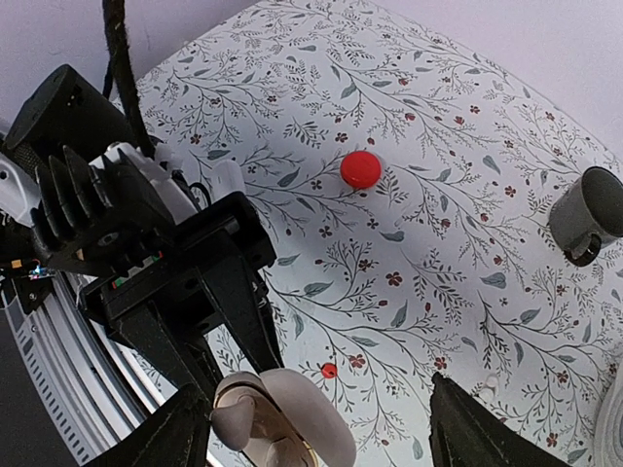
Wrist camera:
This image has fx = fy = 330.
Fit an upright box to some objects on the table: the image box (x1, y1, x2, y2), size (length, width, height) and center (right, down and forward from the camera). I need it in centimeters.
- red round object: [341, 151, 383, 189]; [4.7, 4.4, 2.0]; [6.0, -7.4, 39.1] cm

